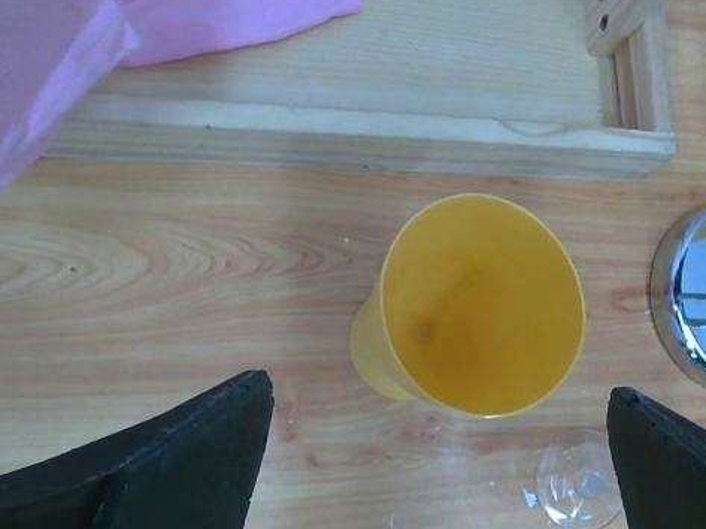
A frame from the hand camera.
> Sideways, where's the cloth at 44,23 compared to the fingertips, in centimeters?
left 13.6 cm
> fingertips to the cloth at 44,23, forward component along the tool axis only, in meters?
0.118 m
